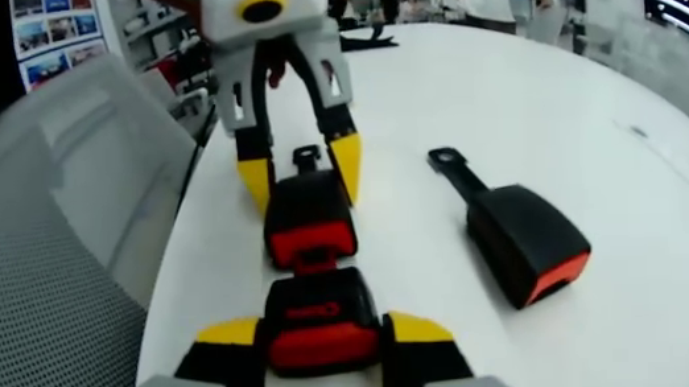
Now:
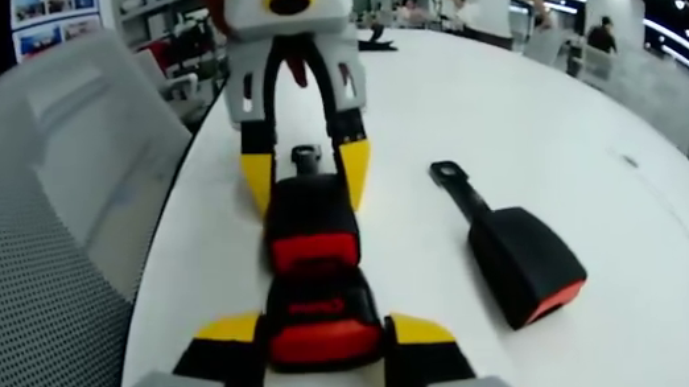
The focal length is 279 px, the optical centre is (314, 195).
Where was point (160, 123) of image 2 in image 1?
[172, 140]
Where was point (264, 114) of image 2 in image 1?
[256, 119]
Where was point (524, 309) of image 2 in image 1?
[526, 289]
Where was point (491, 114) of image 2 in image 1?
[492, 97]
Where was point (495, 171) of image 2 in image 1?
[496, 152]
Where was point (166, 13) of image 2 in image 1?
[171, 31]
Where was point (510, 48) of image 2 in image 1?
[513, 32]
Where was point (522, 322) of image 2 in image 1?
[524, 302]
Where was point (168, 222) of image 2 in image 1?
[179, 231]
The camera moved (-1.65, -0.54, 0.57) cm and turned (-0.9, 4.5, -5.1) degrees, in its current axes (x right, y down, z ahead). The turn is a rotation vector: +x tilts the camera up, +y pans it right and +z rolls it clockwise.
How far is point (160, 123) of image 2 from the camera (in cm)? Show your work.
Same point in image 1: (172, 140)
Lens distortion: too large to triangulate
Depth by eye ≈ 28.4 cm
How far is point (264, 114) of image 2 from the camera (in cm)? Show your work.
Same point in image 1: (256, 119)
Lens distortion: small
With the camera's turn undone = (256, 119) rotated by (0.9, -4.5, 5.1) degrees = (240, 107)
Disparity in x = 240 − 264 = -24 px
Pixels from centre = 240 − 314 = -74 px
Depth = (focal length × move right − pixels from centre × move ahead) / disparity = (279 × (-1.65) − (-74) × 0.57) / (-24) = (-460.35 − (-42.18)) / (-24) = -418.17 / (-24) = 17.4 cm
